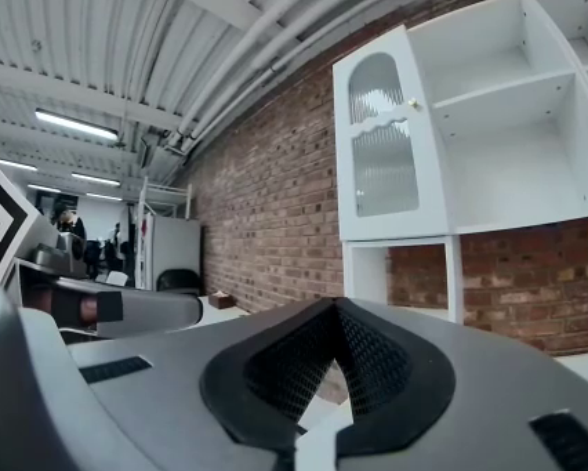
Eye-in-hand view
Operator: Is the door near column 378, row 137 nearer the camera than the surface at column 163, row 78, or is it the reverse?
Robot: That would be the door near column 378, row 137.
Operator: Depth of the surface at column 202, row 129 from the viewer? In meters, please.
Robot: Looks like 2.106 m.
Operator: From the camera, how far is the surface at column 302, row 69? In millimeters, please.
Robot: 1234 mm from the camera.
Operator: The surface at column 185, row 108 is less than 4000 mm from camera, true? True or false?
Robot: True
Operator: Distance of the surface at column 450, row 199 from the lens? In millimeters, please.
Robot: Depth: 420 mm.
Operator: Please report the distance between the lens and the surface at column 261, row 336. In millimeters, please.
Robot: Close to 80 mm.
